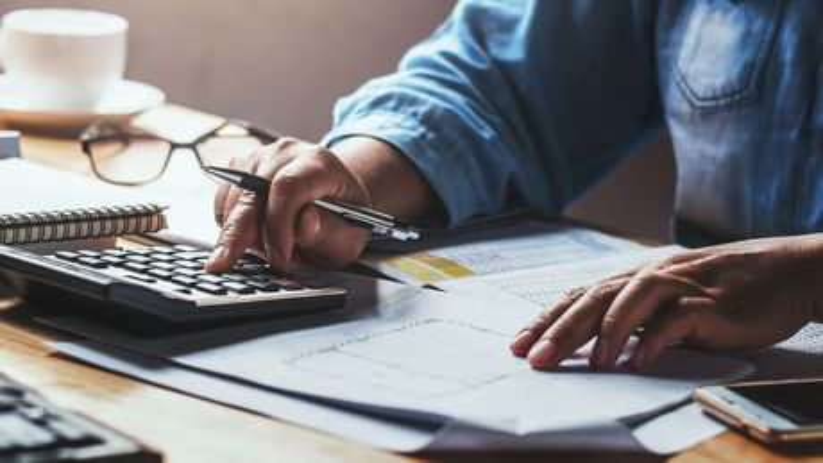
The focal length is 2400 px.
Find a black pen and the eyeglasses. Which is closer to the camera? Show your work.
Black pen: at (330, 206), depth ≈ 135.2 cm
Eyeglasses: at (156, 151), depth ≈ 165.8 cm
Comparison: 135.2 < 165.8
Closer: black pen
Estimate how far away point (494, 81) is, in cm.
165.1
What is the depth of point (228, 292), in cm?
123.7
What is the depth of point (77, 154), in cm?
167.8
